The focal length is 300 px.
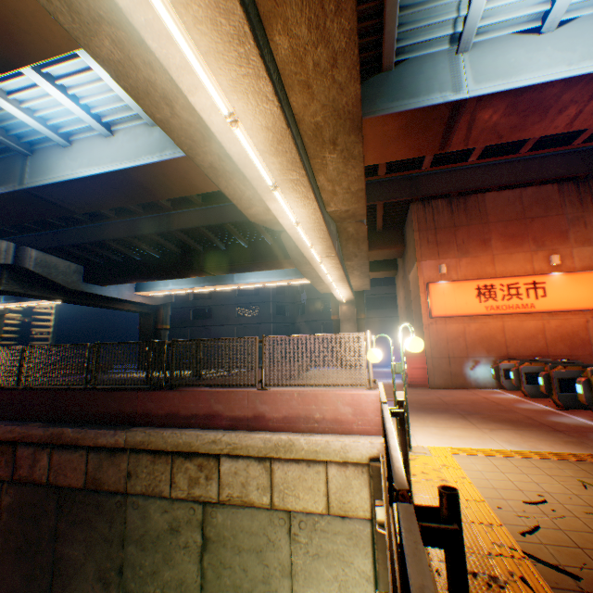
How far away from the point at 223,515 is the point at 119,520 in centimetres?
273

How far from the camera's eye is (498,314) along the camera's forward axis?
41.9ft

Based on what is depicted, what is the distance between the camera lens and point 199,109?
212 inches

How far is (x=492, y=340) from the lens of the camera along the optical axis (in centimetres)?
1284

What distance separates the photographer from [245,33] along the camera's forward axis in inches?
162

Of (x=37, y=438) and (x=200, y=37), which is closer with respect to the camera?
(x=200, y=37)

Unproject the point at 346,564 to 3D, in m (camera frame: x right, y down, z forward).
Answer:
(0.97, 5.16, 5.70)

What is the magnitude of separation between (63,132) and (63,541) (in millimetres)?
11893

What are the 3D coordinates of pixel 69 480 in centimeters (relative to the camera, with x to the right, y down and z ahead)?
(-573, 463, 746)

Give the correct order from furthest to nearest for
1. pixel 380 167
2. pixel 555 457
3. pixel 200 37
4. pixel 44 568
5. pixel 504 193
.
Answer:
pixel 504 193, pixel 380 167, pixel 44 568, pixel 555 457, pixel 200 37

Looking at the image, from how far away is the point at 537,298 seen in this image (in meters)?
12.5

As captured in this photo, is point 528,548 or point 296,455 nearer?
point 528,548

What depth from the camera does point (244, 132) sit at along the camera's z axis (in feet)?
19.5

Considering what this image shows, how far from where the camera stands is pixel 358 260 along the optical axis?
1731 cm

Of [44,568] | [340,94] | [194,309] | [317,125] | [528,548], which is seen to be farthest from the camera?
[194,309]

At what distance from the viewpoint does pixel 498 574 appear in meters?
2.42

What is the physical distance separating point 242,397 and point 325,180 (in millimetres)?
6532

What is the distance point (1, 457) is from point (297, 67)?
12.0m

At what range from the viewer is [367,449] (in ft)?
18.9

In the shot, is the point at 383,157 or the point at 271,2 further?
the point at 383,157

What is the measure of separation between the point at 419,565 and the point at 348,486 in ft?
18.8

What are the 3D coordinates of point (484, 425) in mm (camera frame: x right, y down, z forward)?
(4328, 2982, 6840)

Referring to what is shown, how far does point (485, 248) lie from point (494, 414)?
843 centimetres
